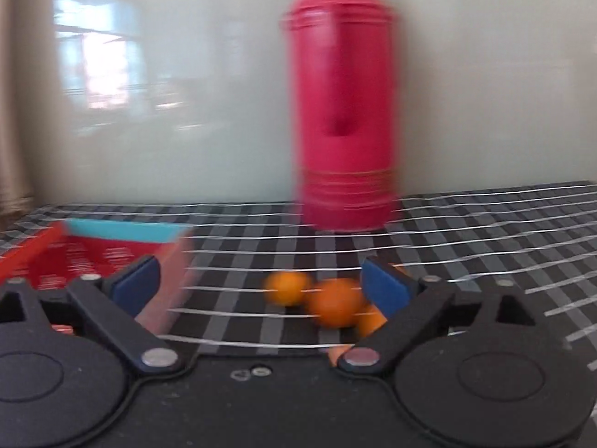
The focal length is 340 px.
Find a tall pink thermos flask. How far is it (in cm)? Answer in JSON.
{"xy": [343, 95], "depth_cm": 36.7}
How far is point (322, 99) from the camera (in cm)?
37.9
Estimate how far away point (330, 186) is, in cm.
41.6
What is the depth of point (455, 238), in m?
0.361
